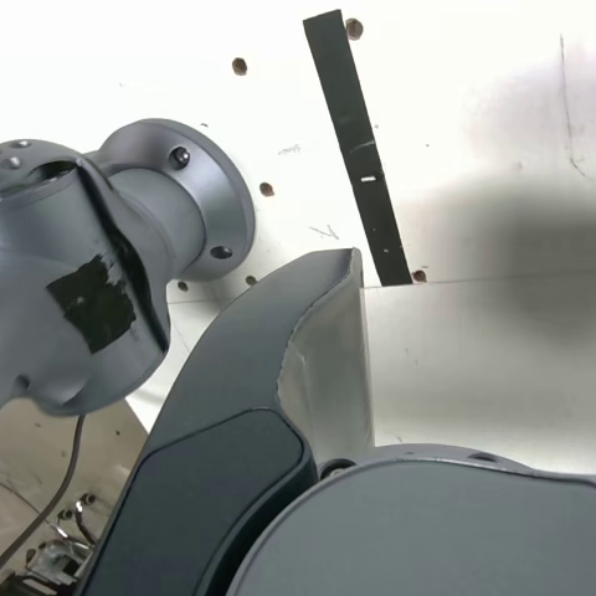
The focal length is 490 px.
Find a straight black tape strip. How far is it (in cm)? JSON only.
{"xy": [360, 149], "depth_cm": 25.5}
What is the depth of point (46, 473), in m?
2.328
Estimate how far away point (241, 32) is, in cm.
23.9
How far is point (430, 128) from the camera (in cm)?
23.9
